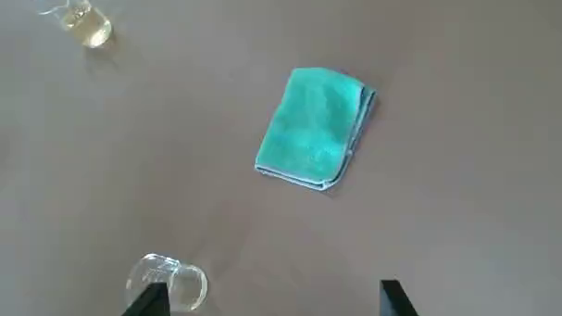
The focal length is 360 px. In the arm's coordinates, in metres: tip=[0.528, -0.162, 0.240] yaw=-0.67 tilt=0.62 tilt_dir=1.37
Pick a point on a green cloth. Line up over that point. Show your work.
Green cloth: at (316, 127)
Where the gripper would land: (363, 303)
Offset right in the picture ≈ -0.039 m
Offset up in the picture ≈ 0.201 m
Picture right, in the arm's axes = (cos(yaw), sin(yaw)) = (cos(-0.67), sin(-0.67)) = (0.784, -0.621)
Picture up, in the arm's axes = (-sin(yaw), cos(yaw)) = (0.621, 0.784)
Move = offset right × picture right + offset up × picture up = -0.039 × (0.784, -0.621) + 0.201 × (0.621, 0.784) = (0.094, 0.182) m
New position = tip + move = (0.528, -0.162) + (0.094, 0.182) = (0.622, 0.020) m
Length of the move = √(0.094² + 0.182²) = 0.205 m
Already lined up (within 0.02 m)? 0.205 ≥ 0.02, so no
